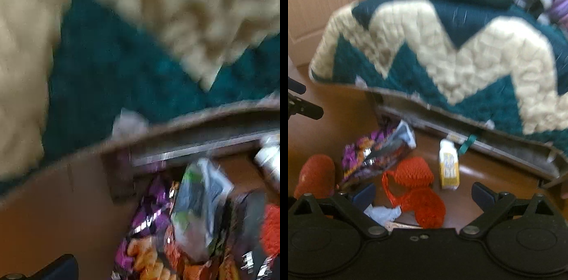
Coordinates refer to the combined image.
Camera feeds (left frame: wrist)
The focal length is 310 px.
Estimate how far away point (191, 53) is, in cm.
17.7
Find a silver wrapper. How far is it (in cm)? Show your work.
Position in the image: (200, 210)
Endpoints: (184, 251), (214, 164)
Size in the image = sqrt((214 - 184)^2 + (251 - 164)^2) = 92 px
Physical size ≈ 10.6 cm
Distance from the camera = focal length * physical size / size in the image = 310 * 10.6 / 92 = 35.7 cm
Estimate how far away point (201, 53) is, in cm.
17.9
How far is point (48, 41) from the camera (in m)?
0.120
